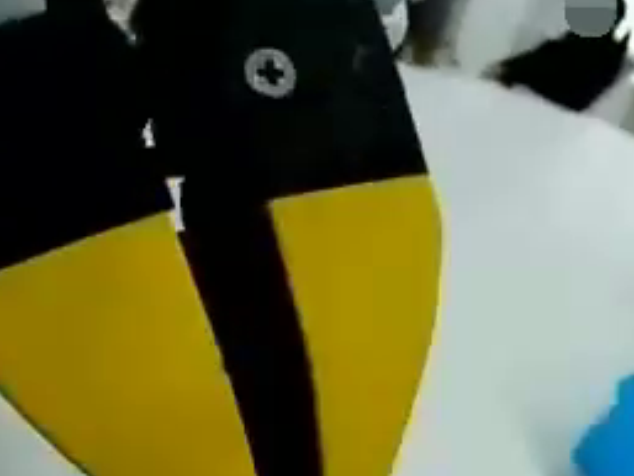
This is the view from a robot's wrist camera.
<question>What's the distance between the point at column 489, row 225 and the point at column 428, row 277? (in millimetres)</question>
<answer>358 mm.</answer>
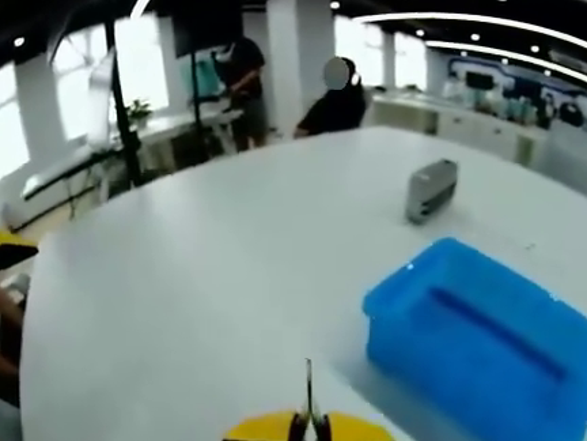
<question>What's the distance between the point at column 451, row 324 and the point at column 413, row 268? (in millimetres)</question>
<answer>66 mm.</answer>
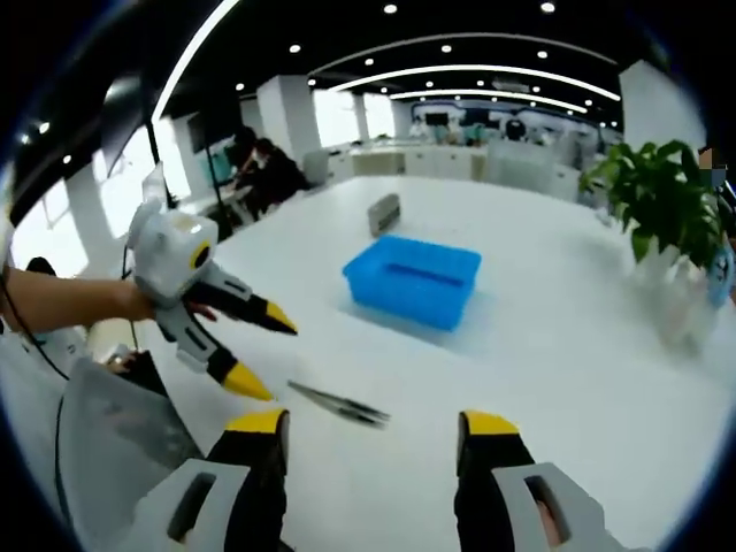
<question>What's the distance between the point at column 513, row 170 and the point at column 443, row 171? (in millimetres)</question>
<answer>1260 mm.</answer>
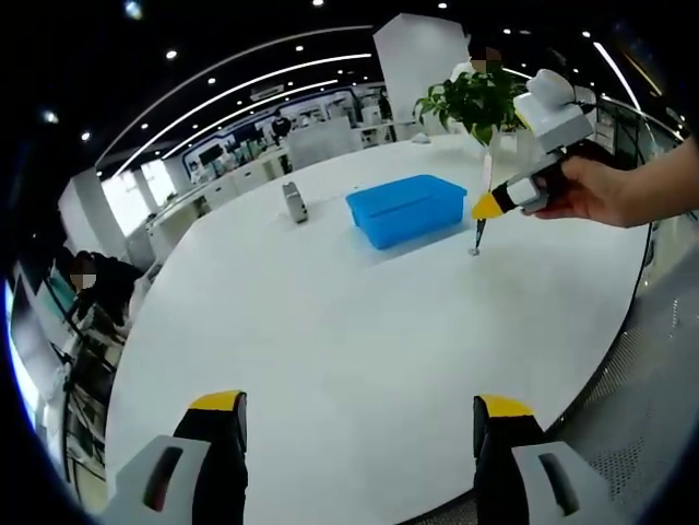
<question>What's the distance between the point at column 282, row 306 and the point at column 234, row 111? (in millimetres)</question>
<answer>5760 mm.</answer>
